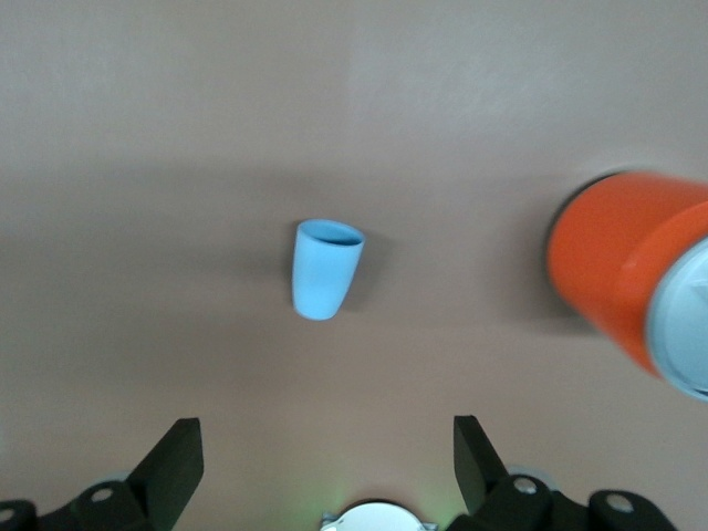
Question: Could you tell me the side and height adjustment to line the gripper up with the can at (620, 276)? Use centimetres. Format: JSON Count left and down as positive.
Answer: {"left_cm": -24.5, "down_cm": -2.7}

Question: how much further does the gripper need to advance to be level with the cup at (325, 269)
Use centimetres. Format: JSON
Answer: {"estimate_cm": 33.2}

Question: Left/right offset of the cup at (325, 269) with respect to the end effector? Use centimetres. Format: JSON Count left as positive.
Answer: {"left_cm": 2.2}

